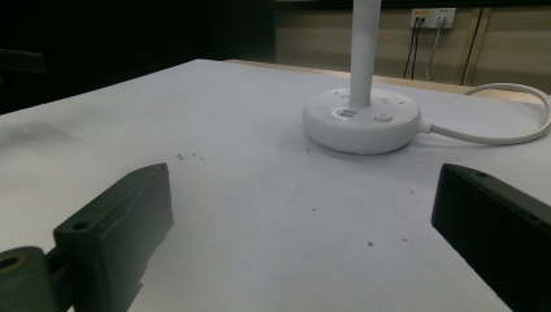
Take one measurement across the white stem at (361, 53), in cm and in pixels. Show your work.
Physical size: about 2.0 cm
Edge pixels: (352, 53), (374, 54)
Size in the image = sqrt((374 - 352)^2 + (54 - 53)^2) = 22 px
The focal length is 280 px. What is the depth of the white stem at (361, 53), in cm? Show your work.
Depth = focal length * physical size / size in the image = 280 * 2.0 / 22 = 25.5 cm
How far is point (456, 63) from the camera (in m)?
1.280
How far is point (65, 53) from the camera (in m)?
0.719
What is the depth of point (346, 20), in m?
1.459
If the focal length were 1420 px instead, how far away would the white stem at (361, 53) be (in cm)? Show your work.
Depth = focal length * physical size / size in the image = 1420 * 2.0 / 22 = 129.1 cm
